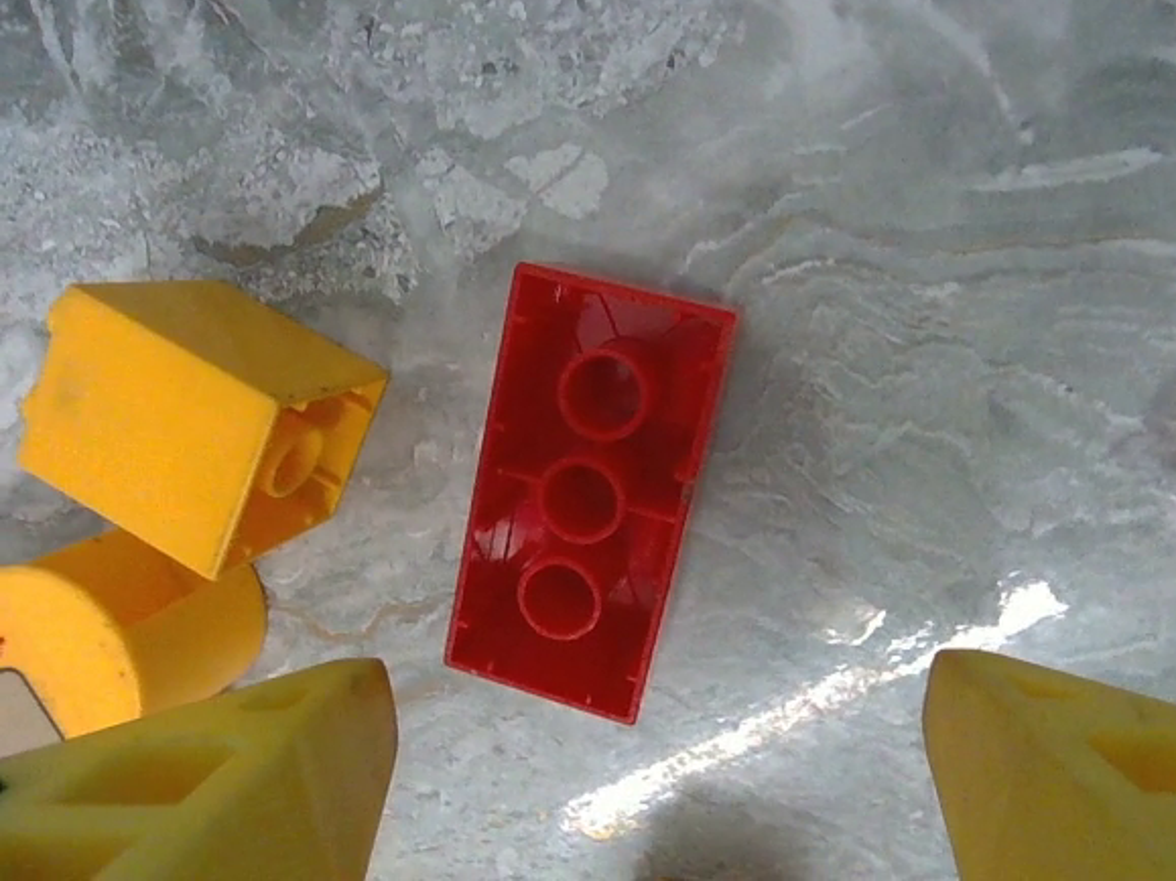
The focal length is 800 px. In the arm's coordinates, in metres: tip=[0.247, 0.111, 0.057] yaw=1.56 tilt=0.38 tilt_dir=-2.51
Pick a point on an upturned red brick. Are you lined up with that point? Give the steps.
Upturned red brick: at (590, 492)
Where the gripper would land: (720, 564)
Error right in the picture ≈ -0.018 m
Error up in the picture ≈ 0.017 m
Picture right, in the arm's axes = (cos(yaw), sin(yaw)) = (cos(1.56), sin(1.56)) = (0.011, 1.000)
Picture up, in the arm's axes = (-sin(yaw), cos(yaw)) = (-1.000, 0.011)
Move = error right × picture right + error up × picture up = -0.018 × (0.011, 1.000) + 0.017 × (-1.000, 0.011) = (-0.017, -0.018) m
Goal = tip + move = (0.247, 0.111) + (-0.017, -0.018) = (0.230, 0.093) m
Length of the move = √((-0.017)² + (-0.018)²) = 0.025 m
Lined up (within 0.02 m)? 0.025 ≥ 0.02, so no
